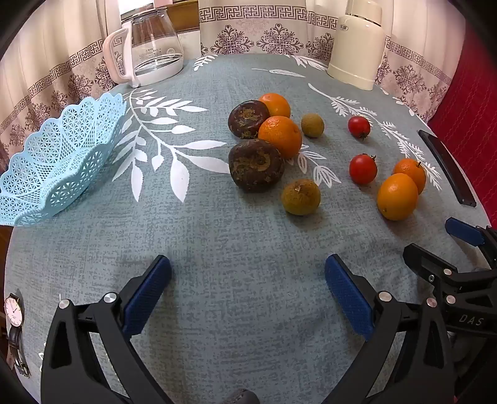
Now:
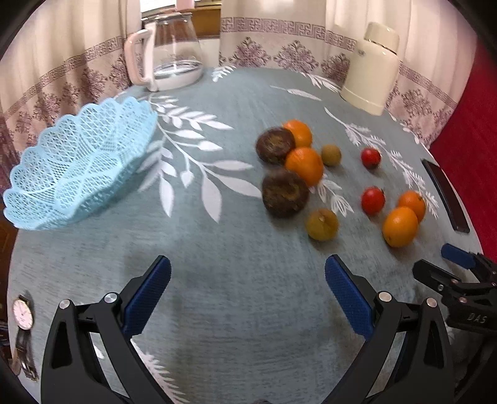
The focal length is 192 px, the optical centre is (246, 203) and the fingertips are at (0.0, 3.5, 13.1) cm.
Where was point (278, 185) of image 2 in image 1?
[245, 156]
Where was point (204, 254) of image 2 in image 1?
[168, 237]
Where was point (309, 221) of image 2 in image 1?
[285, 193]
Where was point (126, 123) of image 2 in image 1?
[104, 118]
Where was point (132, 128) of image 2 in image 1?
[109, 122]
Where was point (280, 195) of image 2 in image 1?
[248, 166]
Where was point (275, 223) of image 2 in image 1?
[246, 199]
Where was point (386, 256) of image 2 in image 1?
[382, 231]
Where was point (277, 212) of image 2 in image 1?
[247, 186]
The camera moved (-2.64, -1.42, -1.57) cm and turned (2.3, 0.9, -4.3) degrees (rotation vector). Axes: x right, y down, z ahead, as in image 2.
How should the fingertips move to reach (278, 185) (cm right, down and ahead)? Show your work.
Match in image 1: (245, 156)
Lens distortion: small
Without the rotation = (245, 156) rotated by (-2.3, -0.9, 4.3) degrees = (245, 164)
Parallax in x = 245 - 278 = -33 px
Pixels from centre = 245 - 246 = -1 px
Depth = (focal length * move right - pixels from centre * move ahead) / parallax = (192 * (-2.64) - (-1) * (-1.57)) / (-33) = (-506.88 - 1.57) / (-33) = -508.45 / (-33) = 15.4 cm
Right of the camera = (x - centre x) * depth / focal length = (278 - 246) * 15.4 / 192 = 2.6 cm
Down from the camera = (y - centre y) * depth / focal length = (185 - 203) * 15.4 / 192 = -1.4 cm
From the fingertips = (right, down, depth) - fingertips = (2.6, -1.4, 15.4) - (0.0, 3.5, 13.1) = (2.6, -4.9, 2.3) cm
Between the fingers? no
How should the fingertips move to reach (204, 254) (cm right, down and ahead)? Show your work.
Match in image 1: (168, 237)
Lens distortion: too large to triangulate
Depth: about 13.7 cm
Right of the camera: about -3.1 cm
Down from the camera: about 3.8 cm
From the fingertips = (right, down, depth) - fingertips = (-3.1, 3.8, 13.7) - (0.0, 3.5, 13.1) = (-3.1, 0.3, 0.6) cm
Between the fingers? maybe
